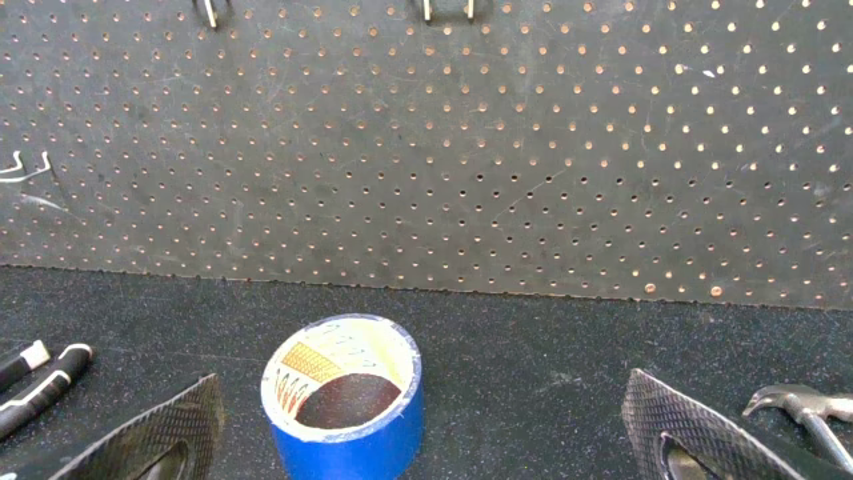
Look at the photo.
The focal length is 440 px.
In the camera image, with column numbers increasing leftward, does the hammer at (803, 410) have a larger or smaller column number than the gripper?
smaller
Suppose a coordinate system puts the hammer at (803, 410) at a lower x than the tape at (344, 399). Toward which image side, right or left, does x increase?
left
